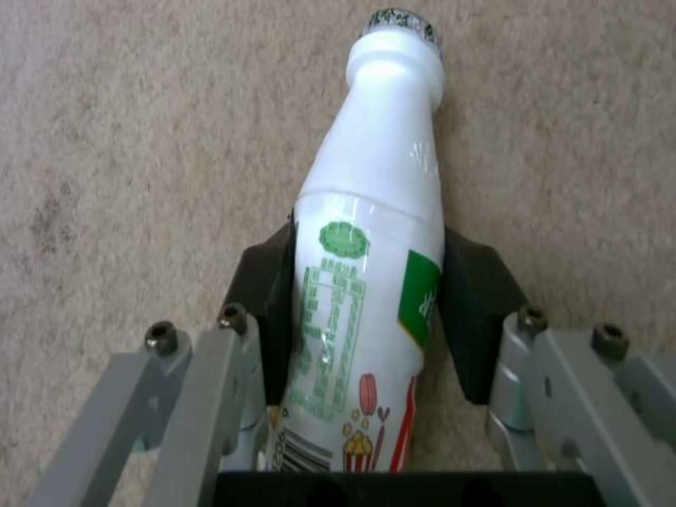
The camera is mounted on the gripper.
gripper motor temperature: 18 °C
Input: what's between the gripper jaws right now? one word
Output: Bottle
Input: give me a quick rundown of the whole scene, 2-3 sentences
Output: A white bottle with a printed green and red label lies between two black gripper pads on grey jointed fingers. Its capped end points away from the gripper. The surface behind it is a speckled beige, carpet-like material with a darker stain on the left.
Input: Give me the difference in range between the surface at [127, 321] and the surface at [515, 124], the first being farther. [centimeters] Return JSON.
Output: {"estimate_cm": 2.8}
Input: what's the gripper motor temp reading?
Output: 18 °C
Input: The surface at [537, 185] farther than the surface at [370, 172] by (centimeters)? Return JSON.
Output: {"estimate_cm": 2.3}
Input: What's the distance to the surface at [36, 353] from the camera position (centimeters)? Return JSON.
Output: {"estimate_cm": 16.4}
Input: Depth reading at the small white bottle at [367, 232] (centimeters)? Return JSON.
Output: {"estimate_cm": 9.6}
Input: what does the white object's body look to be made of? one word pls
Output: Plastic
